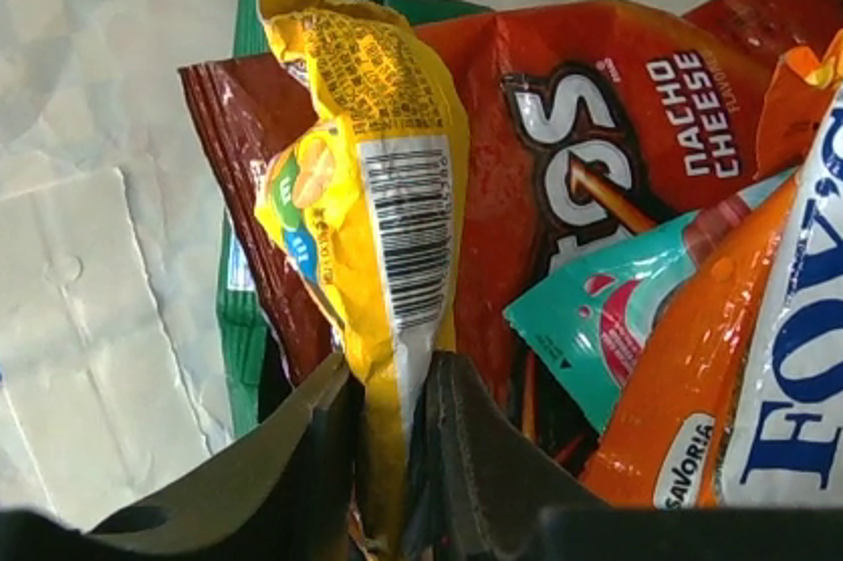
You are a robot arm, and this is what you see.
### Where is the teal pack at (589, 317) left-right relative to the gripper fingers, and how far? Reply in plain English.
It comes to 1.8 inches right.

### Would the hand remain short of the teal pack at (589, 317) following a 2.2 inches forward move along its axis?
no

